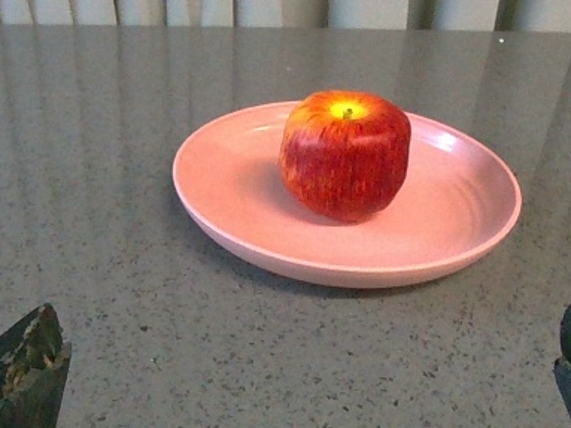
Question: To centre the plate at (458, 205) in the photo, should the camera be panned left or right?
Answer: right

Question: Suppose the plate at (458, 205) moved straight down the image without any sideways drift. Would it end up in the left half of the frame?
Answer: no

